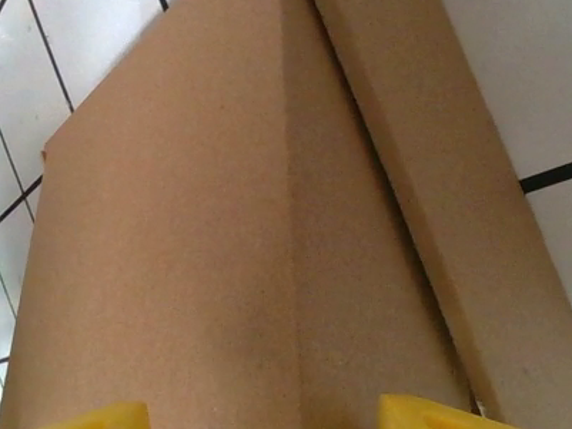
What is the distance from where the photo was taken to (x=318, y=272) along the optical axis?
10.2 cm

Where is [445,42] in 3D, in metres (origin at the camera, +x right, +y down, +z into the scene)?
(0.042, -0.045, 0.151)

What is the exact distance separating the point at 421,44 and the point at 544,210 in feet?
0.176

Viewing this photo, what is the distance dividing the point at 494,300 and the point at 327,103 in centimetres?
5.7

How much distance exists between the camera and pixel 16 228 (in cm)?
38.8

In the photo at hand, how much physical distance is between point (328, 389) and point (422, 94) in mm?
77

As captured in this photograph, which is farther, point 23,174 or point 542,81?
point 23,174

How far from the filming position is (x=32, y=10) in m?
0.301

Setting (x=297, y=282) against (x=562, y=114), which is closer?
(x=297, y=282)

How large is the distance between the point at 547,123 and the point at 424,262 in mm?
55

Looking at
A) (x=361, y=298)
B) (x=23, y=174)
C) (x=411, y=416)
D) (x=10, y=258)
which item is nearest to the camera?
(x=411, y=416)

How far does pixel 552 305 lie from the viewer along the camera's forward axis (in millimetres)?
145

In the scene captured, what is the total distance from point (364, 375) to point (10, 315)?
1.376 ft

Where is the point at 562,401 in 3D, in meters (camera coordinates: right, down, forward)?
(0.063, 0.043, 0.131)

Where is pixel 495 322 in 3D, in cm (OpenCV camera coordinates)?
(4.5, 2.4, 12.5)

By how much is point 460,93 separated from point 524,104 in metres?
0.017

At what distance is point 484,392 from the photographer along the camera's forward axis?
4.61 inches

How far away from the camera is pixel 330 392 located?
9.1 cm

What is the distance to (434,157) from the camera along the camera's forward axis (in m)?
0.132

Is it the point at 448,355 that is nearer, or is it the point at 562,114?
the point at 448,355

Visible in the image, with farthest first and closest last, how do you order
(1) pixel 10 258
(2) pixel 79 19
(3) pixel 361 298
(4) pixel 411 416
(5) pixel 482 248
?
(1) pixel 10 258
(2) pixel 79 19
(5) pixel 482 248
(3) pixel 361 298
(4) pixel 411 416

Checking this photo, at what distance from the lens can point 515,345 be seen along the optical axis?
126 millimetres

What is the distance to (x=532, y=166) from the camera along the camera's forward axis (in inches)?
5.92
